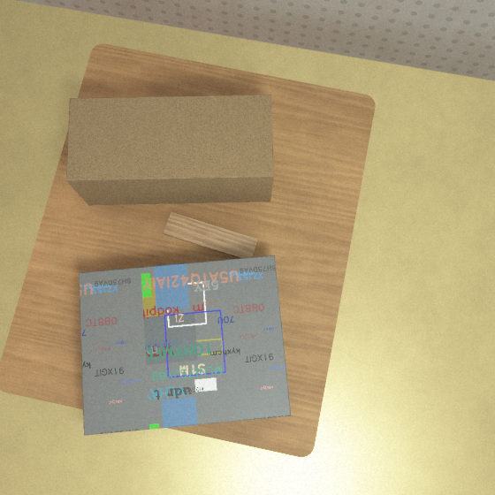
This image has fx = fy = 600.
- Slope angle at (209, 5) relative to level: 90°
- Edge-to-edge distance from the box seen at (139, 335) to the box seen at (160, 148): 7cm
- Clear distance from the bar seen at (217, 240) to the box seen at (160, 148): 1cm
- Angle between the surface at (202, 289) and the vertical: 90°
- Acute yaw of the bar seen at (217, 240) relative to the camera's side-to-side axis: 18°
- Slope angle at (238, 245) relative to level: 0°
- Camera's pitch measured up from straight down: 12°
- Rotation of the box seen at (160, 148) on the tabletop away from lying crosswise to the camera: 1°
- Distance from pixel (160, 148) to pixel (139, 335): 17cm
